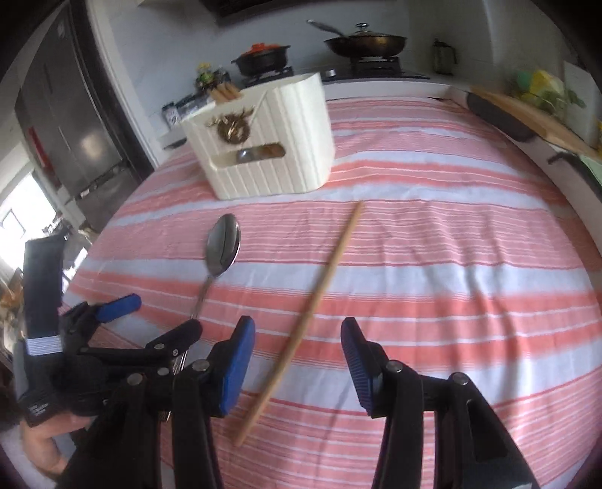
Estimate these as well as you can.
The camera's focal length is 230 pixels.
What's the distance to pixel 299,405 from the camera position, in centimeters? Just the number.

12.0

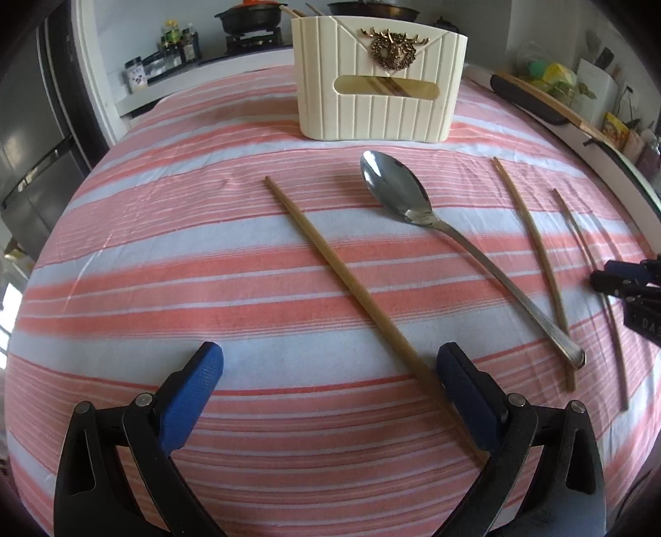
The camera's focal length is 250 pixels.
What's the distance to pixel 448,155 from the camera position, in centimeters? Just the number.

20.7

